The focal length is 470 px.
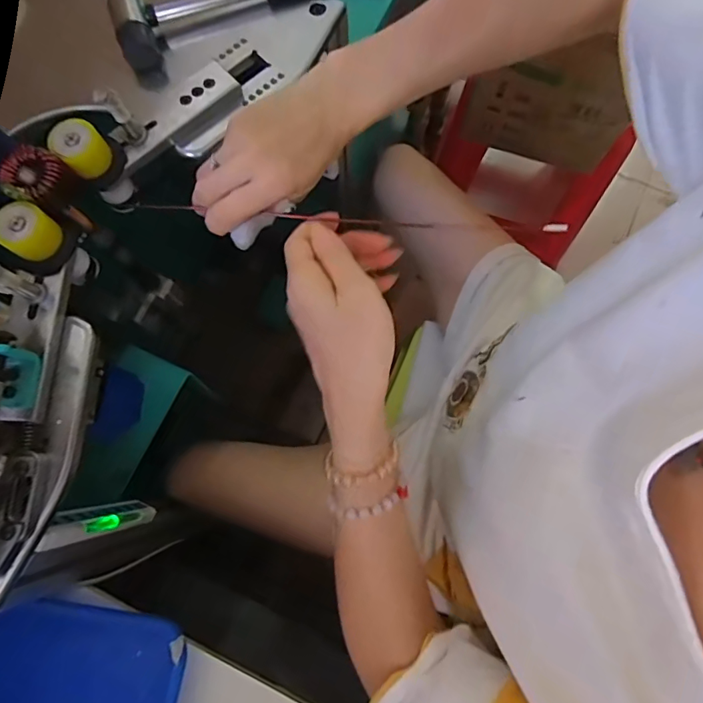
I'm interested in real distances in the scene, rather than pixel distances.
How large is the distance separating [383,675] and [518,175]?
49.00 inches

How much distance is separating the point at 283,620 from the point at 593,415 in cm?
76.0

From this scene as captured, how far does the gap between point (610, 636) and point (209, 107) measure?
44.2 centimetres

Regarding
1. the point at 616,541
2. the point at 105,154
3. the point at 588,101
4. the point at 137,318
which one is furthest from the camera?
the point at 588,101

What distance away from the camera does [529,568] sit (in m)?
0.28

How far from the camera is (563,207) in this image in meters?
1.28

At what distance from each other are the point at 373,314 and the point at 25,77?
44.7 centimetres

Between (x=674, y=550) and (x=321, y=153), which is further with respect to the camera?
(x=321, y=153)

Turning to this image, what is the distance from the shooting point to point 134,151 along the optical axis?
38.2 centimetres

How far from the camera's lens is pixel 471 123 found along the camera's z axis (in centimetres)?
71.3

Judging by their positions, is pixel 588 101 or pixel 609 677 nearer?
pixel 609 677

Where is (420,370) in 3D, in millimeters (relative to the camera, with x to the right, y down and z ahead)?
(98, 27, 664)

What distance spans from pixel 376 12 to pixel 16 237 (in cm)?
45.8

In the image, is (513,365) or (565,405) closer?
(565,405)

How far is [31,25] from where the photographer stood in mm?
452

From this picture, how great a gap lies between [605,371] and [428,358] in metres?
0.37

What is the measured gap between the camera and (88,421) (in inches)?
14.94

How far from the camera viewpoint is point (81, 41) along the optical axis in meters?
0.48

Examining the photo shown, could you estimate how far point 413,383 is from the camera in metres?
0.66

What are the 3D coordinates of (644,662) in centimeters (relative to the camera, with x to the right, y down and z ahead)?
(12.2, 12.9, 19.5)

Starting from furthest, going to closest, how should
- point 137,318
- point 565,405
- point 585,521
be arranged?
point 137,318, point 565,405, point 585,521

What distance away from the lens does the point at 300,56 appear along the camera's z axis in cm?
41.9

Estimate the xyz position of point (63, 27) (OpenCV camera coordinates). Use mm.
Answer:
(-282, -318, 466)
